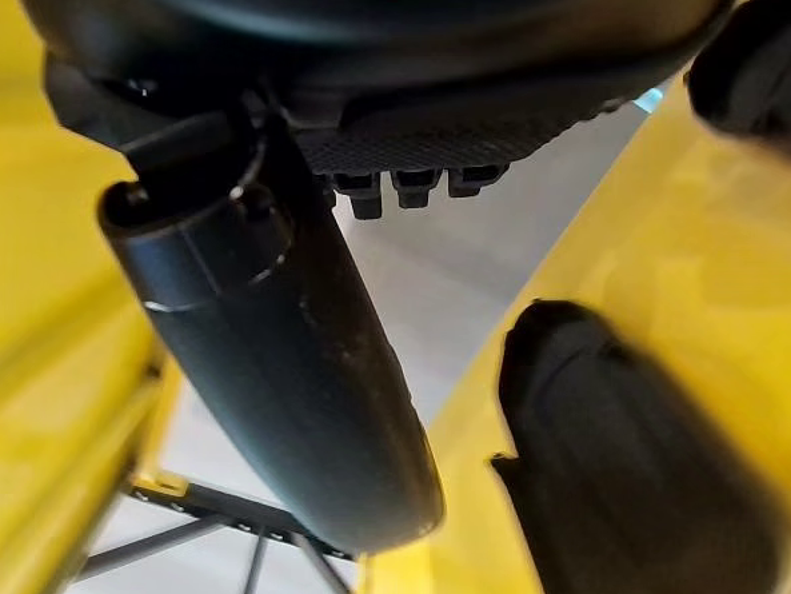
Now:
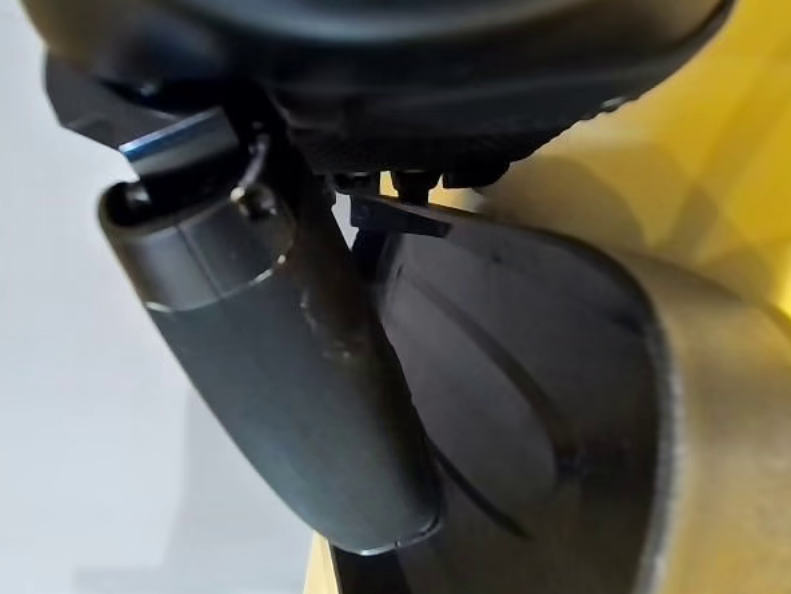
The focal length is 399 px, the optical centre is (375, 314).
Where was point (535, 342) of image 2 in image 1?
[704, 539]
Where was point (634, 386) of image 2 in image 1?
out of view
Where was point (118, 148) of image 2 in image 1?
on the gripper
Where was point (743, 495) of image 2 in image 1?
out of view
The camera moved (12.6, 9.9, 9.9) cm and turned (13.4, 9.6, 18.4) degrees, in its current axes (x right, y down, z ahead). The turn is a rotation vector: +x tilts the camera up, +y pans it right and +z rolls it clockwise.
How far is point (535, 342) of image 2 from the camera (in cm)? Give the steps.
Match in image 1: (704, 539)
Lens distortion: small
With the camera's turn undone = (704, 539) rotated by (-13.4, -9.6, -18.4) degrees = (704, 524)
Disparity in y = 524 − 342 = 182 px
Pixels from centre = 524 − 314 = 210 px
Depth = (focal length × move down − pixels from centre × move ahead) ÷ disparity = (399 × 9.9 − 210 × 9.9) ÷ 182 = (3950.1 − 2079) ÷ 182 = 1871.1 ÷ 182 = 10.3 cm
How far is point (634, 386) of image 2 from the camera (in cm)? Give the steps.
Match in image 1: out of view, so can't triangulate
Depth by eye ≈ 7.4 cm
